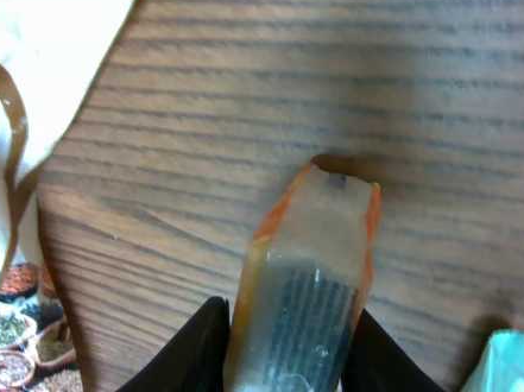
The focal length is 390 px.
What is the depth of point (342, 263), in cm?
8.7
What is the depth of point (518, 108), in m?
0.11
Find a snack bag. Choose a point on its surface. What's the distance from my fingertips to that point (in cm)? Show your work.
Where the fingertips would meet: pixel (287, 318), depth ≈ 9.5 cm
Snack bag: pixel (308, 266), depth ≈ 8.5 cm
Forward = object depth - fingertip depth = 8.5 - 9.5 = -1.0 cm
Right of the fingertips ≈ 0.5 cm
Down from the fingertips ≈ -1.5 cm
Straight-line distance = √(forward² + right² + down²) = √((-1.0)² + 0.5² + (-1.5)²) = 1.9 cm
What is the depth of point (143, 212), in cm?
14.4
